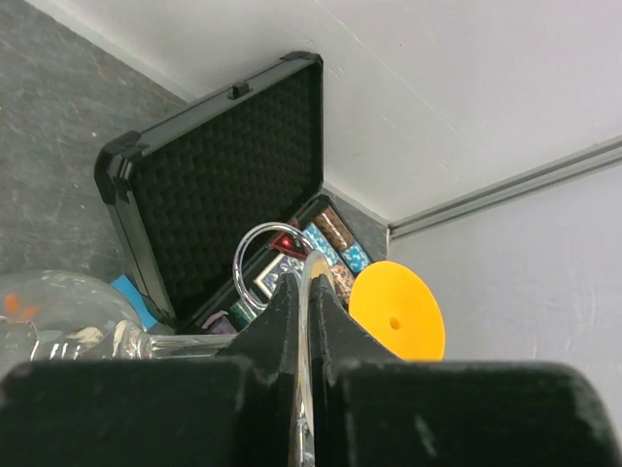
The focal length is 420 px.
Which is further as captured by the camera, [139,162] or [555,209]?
[555,209]

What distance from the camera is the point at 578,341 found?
0.55m

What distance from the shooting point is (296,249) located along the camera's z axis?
0.59m

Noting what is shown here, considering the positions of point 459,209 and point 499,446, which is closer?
point 499,446

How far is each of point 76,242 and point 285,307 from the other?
17.21 inches

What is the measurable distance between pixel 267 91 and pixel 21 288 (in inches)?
14.54

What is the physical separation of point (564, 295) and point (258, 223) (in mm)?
438

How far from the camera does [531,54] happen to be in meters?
0.51

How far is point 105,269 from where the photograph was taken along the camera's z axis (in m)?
0.48

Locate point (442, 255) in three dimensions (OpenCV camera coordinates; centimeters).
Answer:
(24.5, 4.1, 77.9)

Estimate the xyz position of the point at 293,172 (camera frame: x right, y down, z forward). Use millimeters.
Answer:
(-26, -88, 607)

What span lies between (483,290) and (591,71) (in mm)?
344

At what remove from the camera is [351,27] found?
51.4 cm

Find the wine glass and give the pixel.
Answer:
[27, 314]

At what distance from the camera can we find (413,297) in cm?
26.8

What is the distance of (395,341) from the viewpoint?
10.03 inches

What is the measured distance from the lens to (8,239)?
1.387 ft

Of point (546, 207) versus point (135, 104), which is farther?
point (546, 207)
